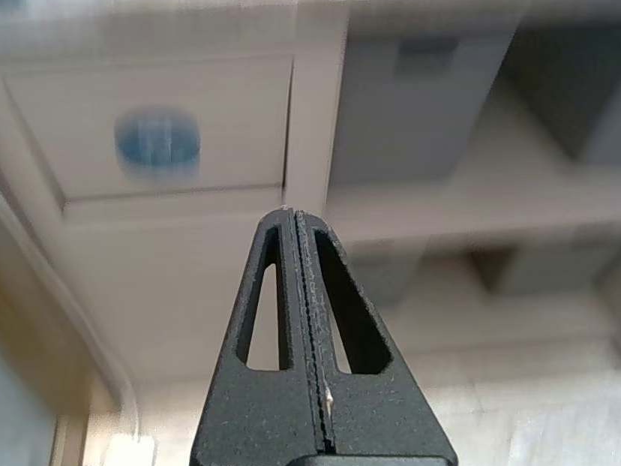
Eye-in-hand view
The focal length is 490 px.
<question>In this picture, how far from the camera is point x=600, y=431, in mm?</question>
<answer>Around 1070 mm</answer>
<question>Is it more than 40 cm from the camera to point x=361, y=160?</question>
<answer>Yes</answer>
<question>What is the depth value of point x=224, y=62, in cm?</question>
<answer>Around 50.0 cm</answer>
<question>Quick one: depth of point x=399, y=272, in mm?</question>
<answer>Around 1045 mm</answer>
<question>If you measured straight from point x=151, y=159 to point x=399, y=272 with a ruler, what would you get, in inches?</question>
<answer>Around 24.4 in</answer>
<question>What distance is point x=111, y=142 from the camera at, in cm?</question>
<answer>Around 55.1 cm</answer>
